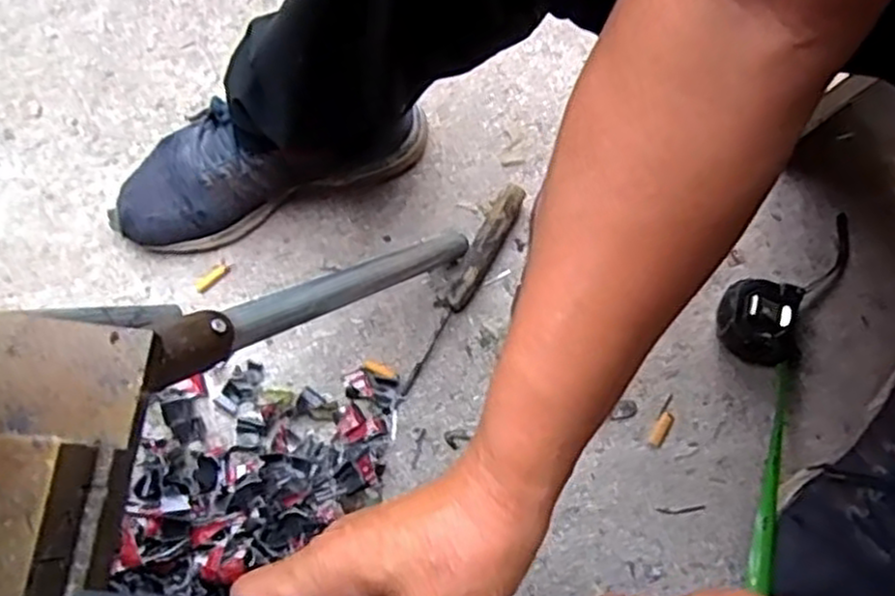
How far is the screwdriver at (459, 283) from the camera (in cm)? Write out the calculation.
Edges: (521, 187), (399, 394)
Real size across the line of sight: about 21.6 cm
Apparent size = sqrt((521 - 399)^2 + (394 - 187)^2) = 240 px
Focal length: about 750 px
Depth = focal length * real size / apparent size = 750 * 21.6 / 240 = 67.5 cm
